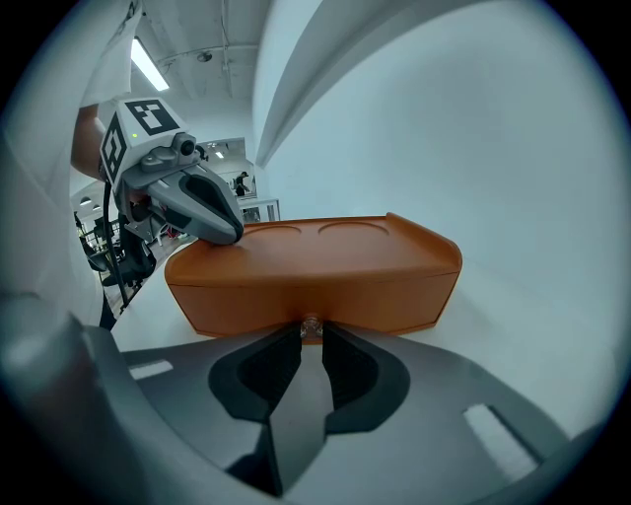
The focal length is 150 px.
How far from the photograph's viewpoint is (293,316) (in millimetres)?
112

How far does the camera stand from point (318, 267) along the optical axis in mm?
110

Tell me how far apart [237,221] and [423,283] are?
19.3 centimetres

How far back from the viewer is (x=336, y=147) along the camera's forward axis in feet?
1.832

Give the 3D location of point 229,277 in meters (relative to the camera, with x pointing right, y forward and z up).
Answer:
(-0.068, 0.106, -0.021)

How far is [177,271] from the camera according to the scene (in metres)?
0.116

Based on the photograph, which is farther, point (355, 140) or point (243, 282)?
point (355, 140)

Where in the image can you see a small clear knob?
(312,324)

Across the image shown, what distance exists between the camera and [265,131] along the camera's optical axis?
120.1cm

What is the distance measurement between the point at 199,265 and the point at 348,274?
13.6 cm

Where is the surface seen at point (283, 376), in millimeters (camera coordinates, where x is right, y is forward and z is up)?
(-22, 80, -83)

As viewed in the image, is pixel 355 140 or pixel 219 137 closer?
pixel 355 140

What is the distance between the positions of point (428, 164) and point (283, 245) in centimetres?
36.6

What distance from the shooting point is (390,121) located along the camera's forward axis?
0.993 feet

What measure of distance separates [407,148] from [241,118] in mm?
3958

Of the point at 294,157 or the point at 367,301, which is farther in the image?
the point at 294,157

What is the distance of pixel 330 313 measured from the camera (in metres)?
0.113

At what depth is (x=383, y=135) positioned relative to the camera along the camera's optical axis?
0.344 meters
